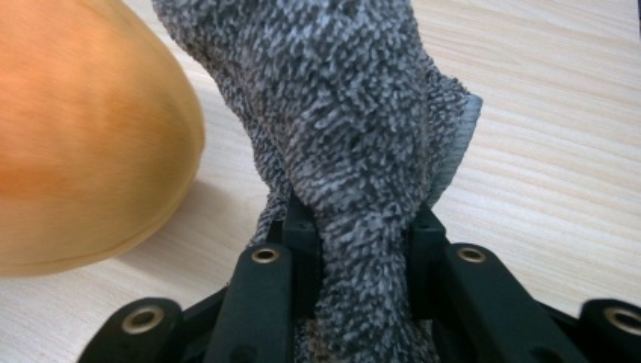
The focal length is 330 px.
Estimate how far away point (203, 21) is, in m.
0.074
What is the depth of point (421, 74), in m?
0.077
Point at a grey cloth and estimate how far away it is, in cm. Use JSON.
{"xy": [356, 112], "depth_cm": 7.2}
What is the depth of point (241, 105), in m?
0.088
